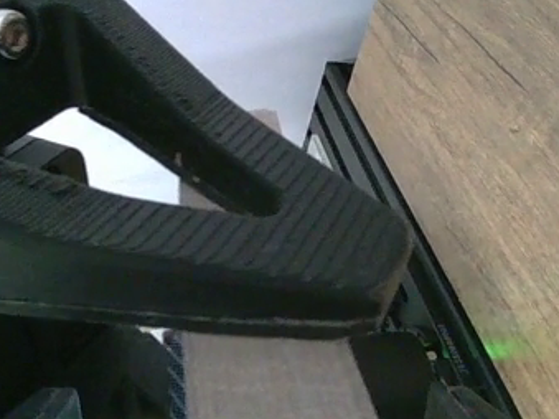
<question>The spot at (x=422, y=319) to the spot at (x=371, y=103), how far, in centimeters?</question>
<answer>17.6</answer>
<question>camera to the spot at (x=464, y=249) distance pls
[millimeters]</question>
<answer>369</answer>
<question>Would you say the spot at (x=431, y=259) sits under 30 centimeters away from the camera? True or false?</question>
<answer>False.</answer>
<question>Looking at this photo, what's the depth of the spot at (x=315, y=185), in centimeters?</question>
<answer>7.8</answer>
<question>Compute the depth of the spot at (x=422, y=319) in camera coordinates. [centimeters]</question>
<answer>39.4</answer>
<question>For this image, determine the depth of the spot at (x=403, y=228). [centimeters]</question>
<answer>7.5</answer>
